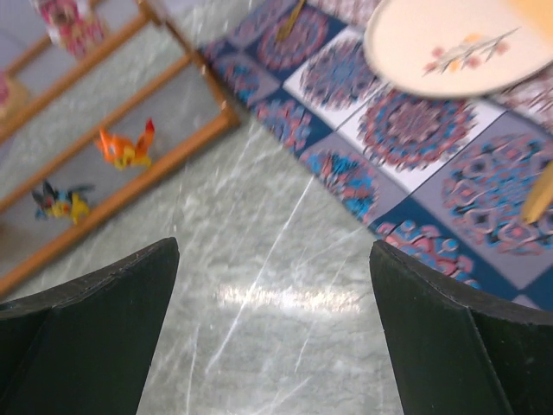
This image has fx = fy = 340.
In this image, the depth of the spot at (522, 159) is roughly 29.0 cm.
In this image, the depth of the spot at (234, 93) is roughly 46.7 cm.
In this image, the depth of the spot at (167, 47) is roughly 61.2 cm.
